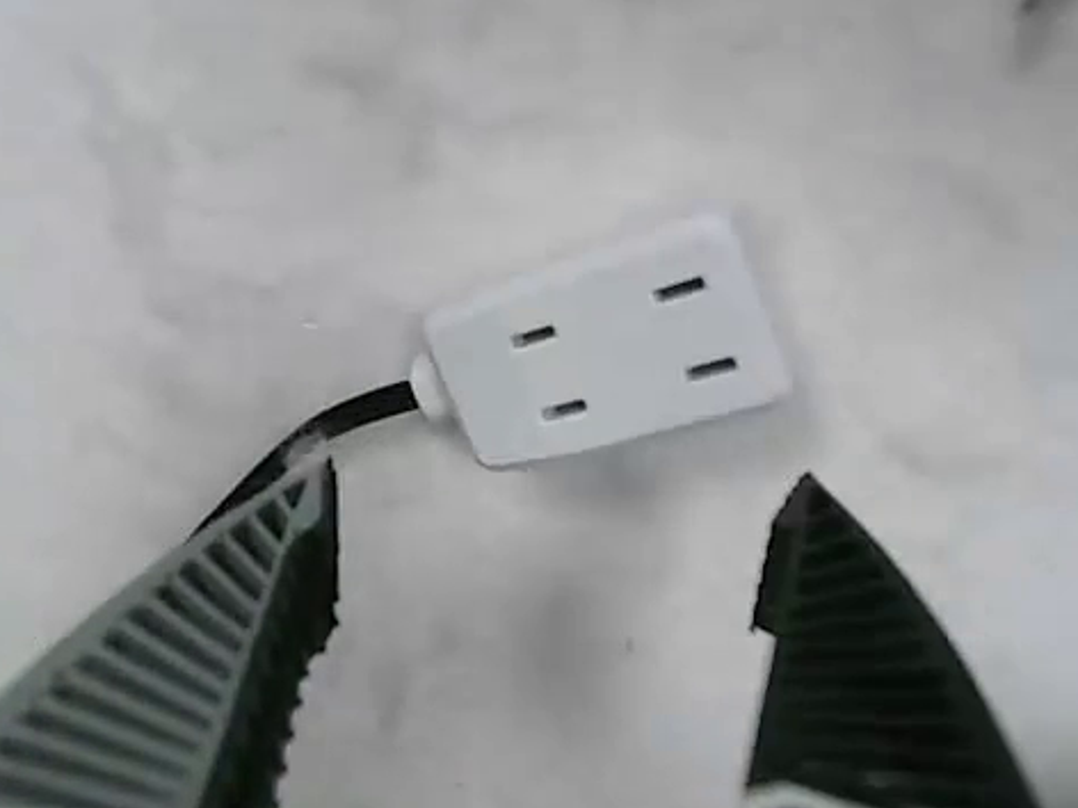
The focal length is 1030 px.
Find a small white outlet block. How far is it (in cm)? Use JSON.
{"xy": [606, 343], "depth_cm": 14.2}
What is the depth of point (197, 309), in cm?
19.4
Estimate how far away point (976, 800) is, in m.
0.077
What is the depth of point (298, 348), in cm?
18.8
